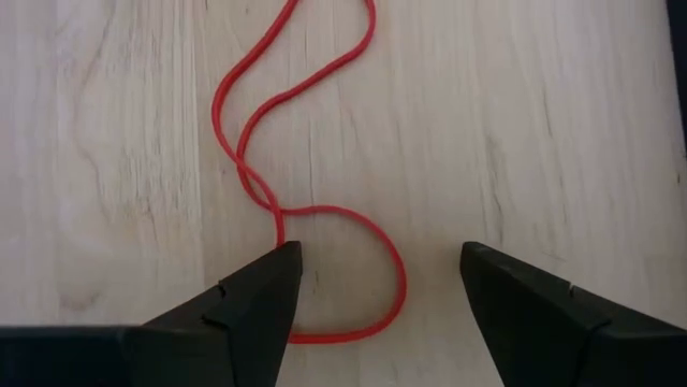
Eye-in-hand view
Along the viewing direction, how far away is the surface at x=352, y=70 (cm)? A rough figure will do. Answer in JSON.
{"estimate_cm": 12}
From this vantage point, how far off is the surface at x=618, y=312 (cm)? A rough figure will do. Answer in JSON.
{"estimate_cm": 6}
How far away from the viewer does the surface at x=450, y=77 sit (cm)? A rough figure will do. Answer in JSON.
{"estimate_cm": 12}
